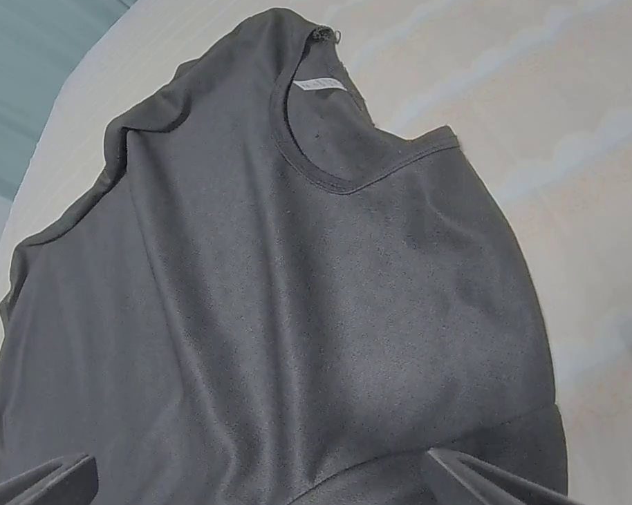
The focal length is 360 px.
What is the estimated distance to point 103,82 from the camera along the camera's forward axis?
67.8cm

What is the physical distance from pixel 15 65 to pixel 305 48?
196.0 cm

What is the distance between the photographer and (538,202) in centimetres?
15.3

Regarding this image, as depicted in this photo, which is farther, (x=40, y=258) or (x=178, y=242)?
(x=40, y=258)

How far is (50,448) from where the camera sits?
248mm

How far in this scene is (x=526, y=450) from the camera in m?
0.113

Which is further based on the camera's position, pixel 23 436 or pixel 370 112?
pixel 23 436

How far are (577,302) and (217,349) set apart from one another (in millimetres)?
180

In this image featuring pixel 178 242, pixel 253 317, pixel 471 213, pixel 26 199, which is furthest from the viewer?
pixel 26 199

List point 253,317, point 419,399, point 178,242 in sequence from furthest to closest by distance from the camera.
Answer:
point 178,242
point 253,317
point 419,399

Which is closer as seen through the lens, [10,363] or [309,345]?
[309,345]

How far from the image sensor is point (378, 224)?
0.184 m

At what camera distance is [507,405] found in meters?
0.122

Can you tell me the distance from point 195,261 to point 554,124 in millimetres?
229

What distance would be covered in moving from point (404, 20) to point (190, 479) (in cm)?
33.4

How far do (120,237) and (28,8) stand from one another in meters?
1.718

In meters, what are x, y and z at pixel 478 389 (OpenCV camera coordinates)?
(0.064, 0.051, 0.129)

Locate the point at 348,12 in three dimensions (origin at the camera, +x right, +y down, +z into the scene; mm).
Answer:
(34, -205, 280)

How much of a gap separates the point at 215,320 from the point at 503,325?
0.154 m

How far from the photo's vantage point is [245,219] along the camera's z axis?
0.232m

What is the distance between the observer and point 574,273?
0.440ft

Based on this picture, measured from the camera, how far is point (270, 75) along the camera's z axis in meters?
0.281

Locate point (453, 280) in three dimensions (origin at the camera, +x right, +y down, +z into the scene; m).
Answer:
(0.060, 0.012, 0.152)
